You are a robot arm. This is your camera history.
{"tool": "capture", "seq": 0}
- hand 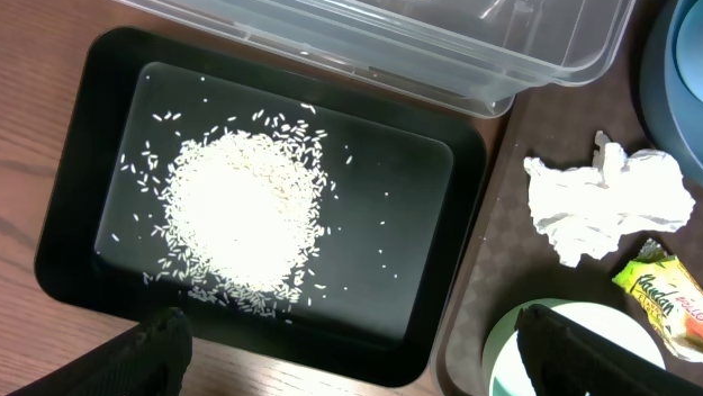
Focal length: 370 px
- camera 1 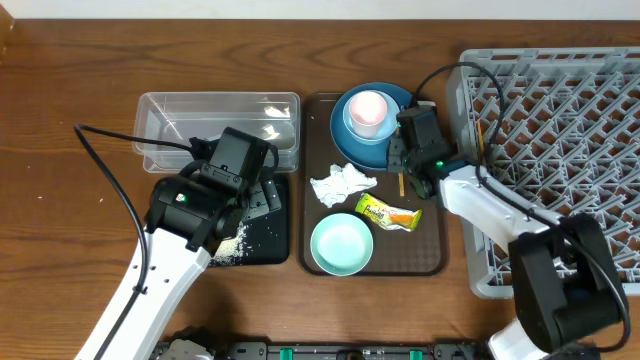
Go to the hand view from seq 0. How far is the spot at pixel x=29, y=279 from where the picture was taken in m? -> 0.28m.
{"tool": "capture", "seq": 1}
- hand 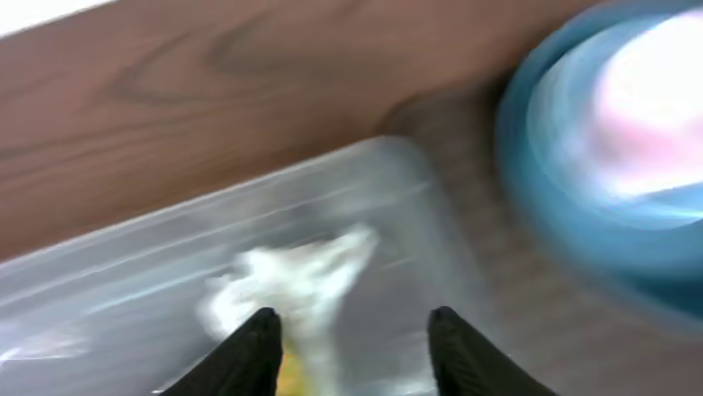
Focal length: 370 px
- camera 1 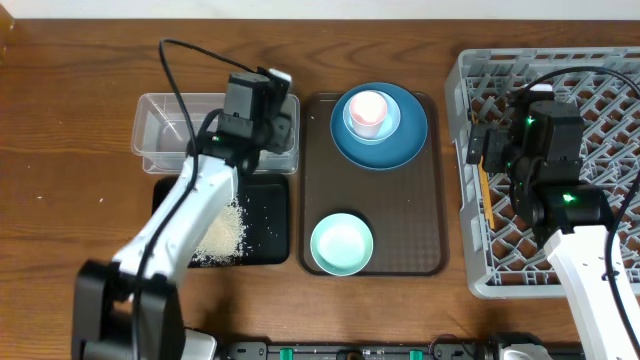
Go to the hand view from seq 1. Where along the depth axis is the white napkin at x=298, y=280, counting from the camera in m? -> 0.22m.
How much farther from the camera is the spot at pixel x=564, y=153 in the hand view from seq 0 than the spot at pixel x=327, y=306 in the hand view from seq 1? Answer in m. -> 0.05m.
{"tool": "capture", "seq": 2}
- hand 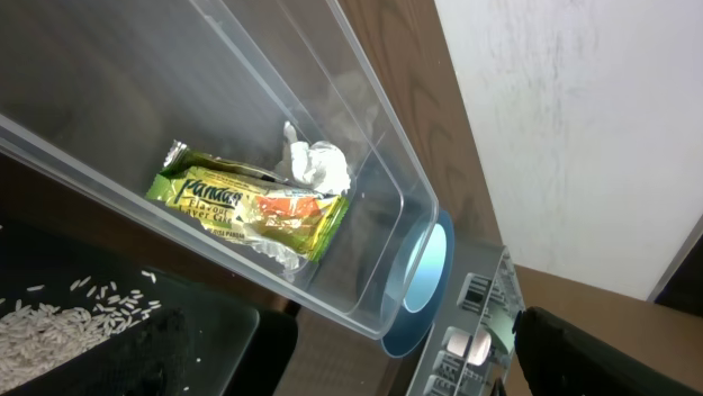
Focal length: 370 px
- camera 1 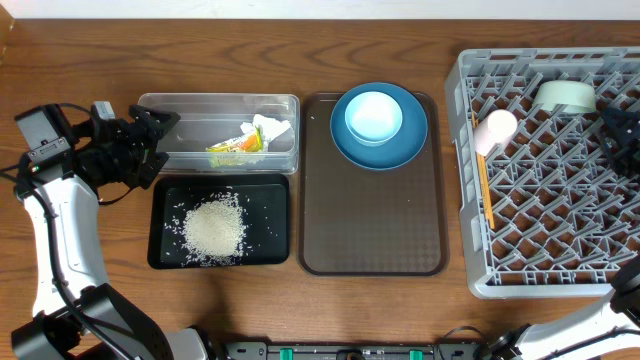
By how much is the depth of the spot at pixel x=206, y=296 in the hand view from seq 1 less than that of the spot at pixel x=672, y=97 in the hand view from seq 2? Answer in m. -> 0.20m.
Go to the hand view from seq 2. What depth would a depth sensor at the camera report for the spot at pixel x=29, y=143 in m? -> 0.17m.
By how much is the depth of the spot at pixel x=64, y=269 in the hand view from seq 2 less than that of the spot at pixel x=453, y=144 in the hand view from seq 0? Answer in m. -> 0.07m.
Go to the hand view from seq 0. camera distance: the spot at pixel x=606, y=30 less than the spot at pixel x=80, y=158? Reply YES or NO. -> YES.
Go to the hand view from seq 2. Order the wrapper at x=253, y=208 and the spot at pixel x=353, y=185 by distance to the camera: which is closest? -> The wrapper at x=253, y=208.
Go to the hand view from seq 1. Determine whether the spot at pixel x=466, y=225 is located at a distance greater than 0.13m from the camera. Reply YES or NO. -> YES.
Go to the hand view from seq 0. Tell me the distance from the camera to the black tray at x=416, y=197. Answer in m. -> 0.28m.
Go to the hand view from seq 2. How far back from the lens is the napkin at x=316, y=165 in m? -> 0.29m.
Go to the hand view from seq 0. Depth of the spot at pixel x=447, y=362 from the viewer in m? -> 0.28m.
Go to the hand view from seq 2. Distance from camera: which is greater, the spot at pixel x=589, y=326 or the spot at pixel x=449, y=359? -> The spot at pixel x=589, y=326.
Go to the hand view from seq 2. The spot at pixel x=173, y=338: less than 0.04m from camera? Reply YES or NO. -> NO.
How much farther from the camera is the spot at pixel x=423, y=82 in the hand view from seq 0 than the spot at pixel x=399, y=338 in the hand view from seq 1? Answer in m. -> 0.05m.
